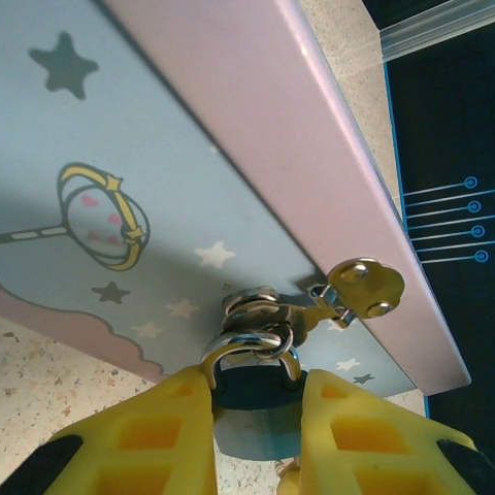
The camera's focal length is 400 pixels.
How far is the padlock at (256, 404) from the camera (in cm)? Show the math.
Actual size: about 2.8 cm
Opposite edges: (251, 330), (260, 460)
Size in the image = sqrt((260 - 251)^2 + (460 - 330)^2) = 130 px
Distance from the camera = focal length * actual size / size in the image = 400 * 2.8 / 130 = 8.6 cm
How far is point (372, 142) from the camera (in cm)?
49.9
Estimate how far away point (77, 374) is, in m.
0.135
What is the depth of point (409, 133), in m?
0.654
